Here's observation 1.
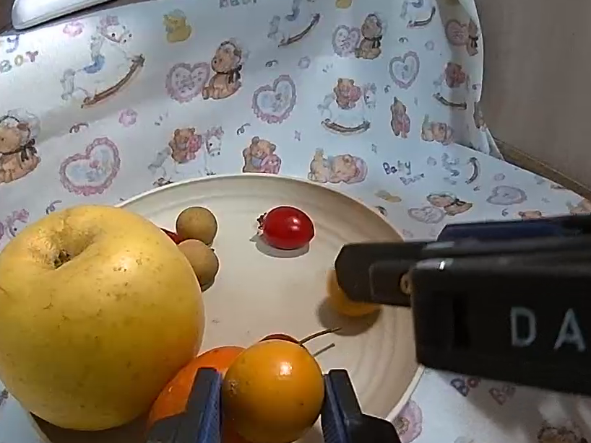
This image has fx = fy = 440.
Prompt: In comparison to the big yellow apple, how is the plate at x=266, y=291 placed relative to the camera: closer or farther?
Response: farther

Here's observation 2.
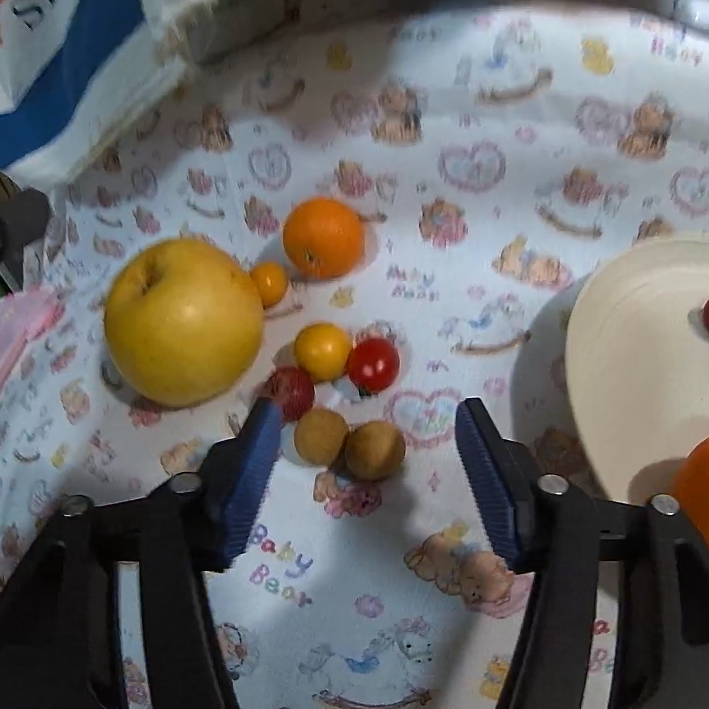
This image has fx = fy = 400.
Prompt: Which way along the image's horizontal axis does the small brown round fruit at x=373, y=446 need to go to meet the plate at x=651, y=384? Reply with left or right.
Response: right

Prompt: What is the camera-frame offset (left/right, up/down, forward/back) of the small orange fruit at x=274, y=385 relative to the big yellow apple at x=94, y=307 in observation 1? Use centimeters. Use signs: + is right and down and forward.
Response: [5.4, 1.7, -2.0]

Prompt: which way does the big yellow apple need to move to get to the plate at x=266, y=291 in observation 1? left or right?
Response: right

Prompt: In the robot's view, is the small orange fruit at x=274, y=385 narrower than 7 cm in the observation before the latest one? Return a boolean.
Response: true

